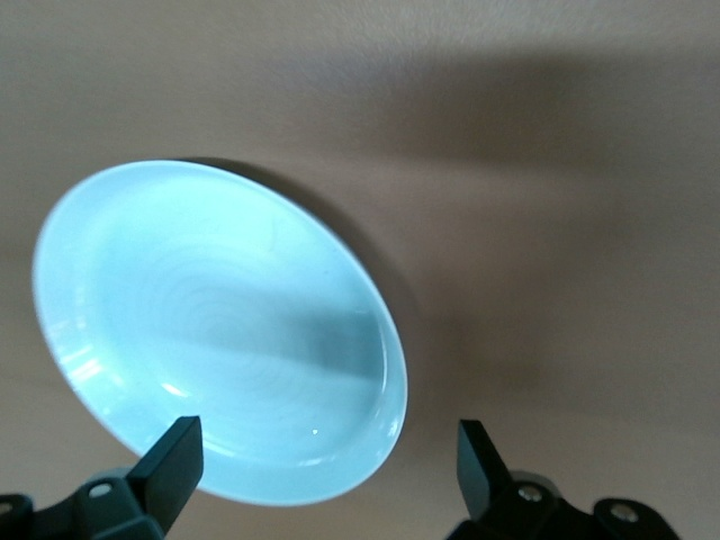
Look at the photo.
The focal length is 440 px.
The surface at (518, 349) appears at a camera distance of 181 millimeters.
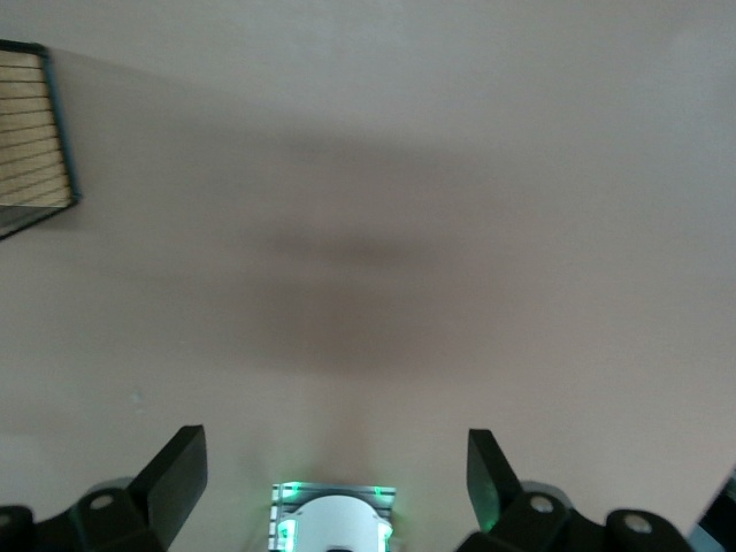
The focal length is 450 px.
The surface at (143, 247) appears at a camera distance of 525 millimeters.
